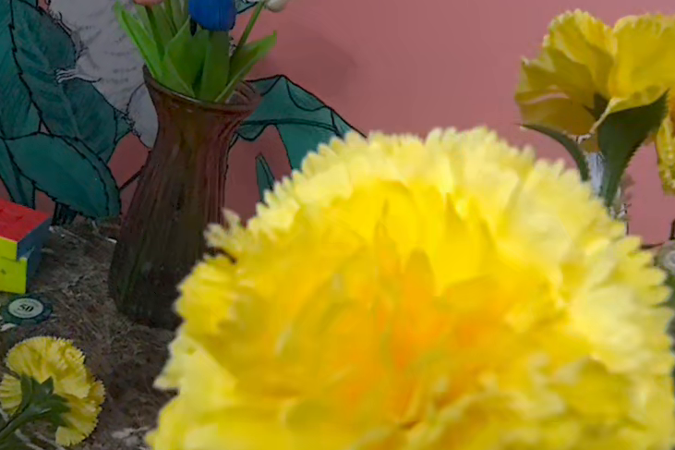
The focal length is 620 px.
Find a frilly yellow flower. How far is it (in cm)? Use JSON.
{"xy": [44, 358], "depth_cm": 44.2}
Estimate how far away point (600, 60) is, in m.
0.201
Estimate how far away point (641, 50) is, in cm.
19.2
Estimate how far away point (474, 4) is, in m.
0.553
